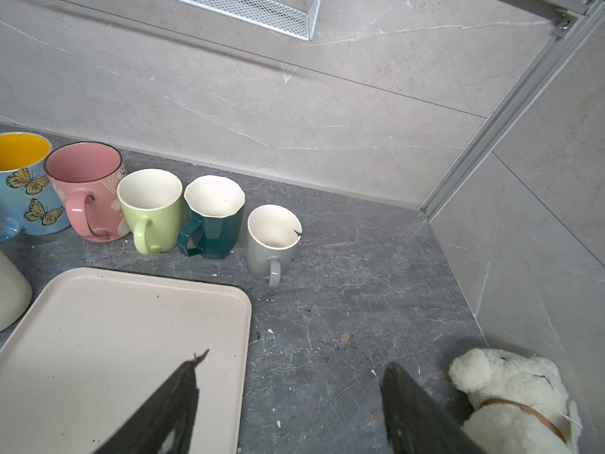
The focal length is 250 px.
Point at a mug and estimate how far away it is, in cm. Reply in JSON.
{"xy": [213, 194], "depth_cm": 38.6}
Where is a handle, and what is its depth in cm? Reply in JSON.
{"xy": [195, 226], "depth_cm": 34.7}
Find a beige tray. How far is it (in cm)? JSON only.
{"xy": [109, 328], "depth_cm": 32.8}
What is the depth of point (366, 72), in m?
0.48
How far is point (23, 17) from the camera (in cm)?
43.1
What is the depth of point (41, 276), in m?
0.35
